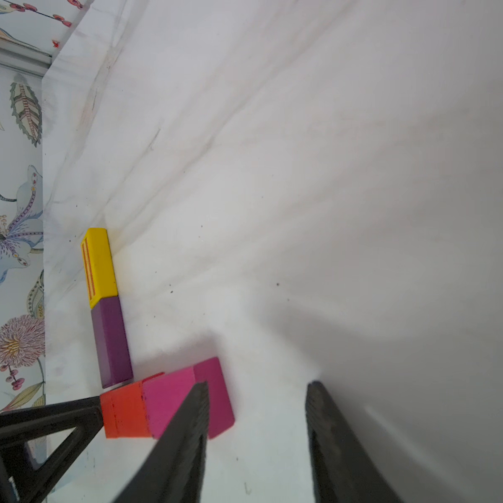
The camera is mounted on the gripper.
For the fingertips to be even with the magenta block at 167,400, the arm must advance 26mm.
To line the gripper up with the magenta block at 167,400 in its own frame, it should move 43mm left and 37mm down.
